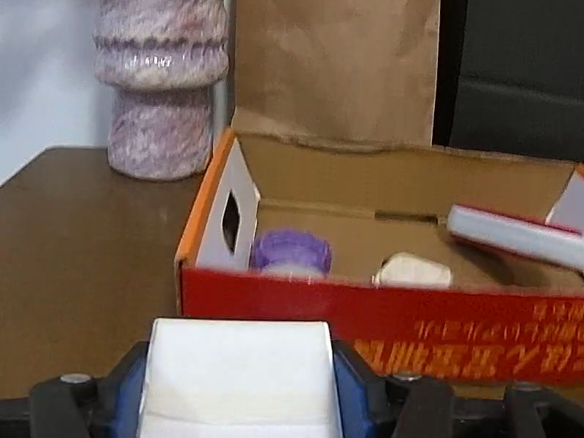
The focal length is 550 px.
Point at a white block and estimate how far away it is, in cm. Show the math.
Pixel: (239, 404)
Edge pixels: (139, 409), (339, 414)
Size in the image = sqrt((339 - 139)**2 + (414 - 409)**2) = 200 px
Real size ~ 4.4 cm
Depth = focal length * real size / size in the image = 550 * 4.4 / 200 = 12.1 cm
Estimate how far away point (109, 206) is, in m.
0.470
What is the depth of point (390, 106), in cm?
50.7
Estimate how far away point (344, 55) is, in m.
0.500
